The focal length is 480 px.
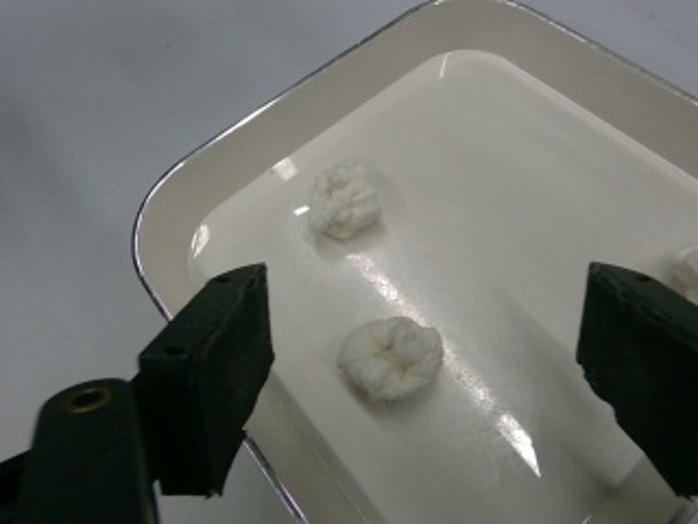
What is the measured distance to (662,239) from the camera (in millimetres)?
126

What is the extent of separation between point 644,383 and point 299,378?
0.08 meters

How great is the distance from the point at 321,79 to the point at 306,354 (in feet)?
0.29

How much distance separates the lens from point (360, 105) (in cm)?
16.9

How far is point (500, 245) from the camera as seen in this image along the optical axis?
134 millimetres

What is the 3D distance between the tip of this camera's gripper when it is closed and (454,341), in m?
0.02

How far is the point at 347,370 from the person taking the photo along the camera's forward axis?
12.2 cm

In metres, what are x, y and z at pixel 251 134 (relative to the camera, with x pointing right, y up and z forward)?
(-0.031, 0.041, 0.154)

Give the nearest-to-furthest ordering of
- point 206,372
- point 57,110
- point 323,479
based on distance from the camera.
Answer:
point 206,372, point 323,479, point 57,110

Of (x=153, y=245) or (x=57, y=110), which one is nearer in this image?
(x=153, y=245)

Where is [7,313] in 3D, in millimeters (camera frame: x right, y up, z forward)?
(-106, -16, 155)

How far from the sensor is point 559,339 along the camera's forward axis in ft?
0.39

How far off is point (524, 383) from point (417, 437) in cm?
3.0

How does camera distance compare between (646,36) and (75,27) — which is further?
(75,27)

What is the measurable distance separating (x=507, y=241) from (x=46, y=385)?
0.454ft

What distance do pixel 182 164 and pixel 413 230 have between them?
0.07 meters

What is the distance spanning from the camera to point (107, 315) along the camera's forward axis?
5.86 inches

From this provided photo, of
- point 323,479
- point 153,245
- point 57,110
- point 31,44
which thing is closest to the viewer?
point 323,479

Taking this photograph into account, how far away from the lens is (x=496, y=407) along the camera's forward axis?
114mm

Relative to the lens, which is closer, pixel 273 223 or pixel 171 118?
pixel 273 223

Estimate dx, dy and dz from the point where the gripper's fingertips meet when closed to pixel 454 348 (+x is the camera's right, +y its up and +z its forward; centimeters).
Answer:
(1.1, -1.6, 1.1)

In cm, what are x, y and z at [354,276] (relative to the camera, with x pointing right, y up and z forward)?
(0.2, -0.4, 13.8)

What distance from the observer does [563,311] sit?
0.12 meters

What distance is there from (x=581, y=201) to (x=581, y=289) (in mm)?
29

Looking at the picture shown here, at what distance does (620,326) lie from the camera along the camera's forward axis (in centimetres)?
7.2

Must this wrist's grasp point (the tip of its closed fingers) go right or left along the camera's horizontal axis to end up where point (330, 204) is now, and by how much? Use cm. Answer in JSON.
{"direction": "left", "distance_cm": 2.2}

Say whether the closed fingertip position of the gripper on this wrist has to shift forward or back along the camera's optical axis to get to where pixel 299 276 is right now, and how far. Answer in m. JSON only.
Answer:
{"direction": "forward", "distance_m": 0.030}
